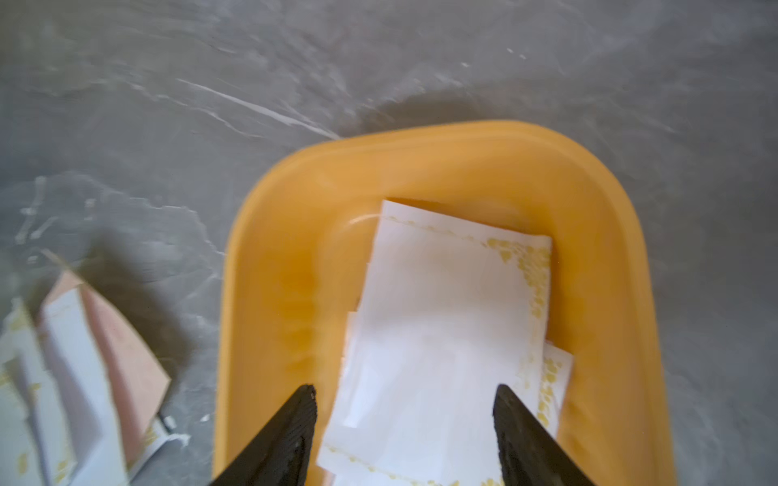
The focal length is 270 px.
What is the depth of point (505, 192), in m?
0.15
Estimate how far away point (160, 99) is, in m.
0.25
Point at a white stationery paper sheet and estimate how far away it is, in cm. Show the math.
Pixel: (436, 375)
Edge pixels: (352, 335), (540, 383)
Size in pixels = sqrt((540 - 352)**2 + (383 - 335)**2) = 194 px
Actual size ~ 9.7 cm
Depth = focal length * actual size / size in pixels = 270 * 9.7 / 194 = 13.5 cm
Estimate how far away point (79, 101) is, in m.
0.27
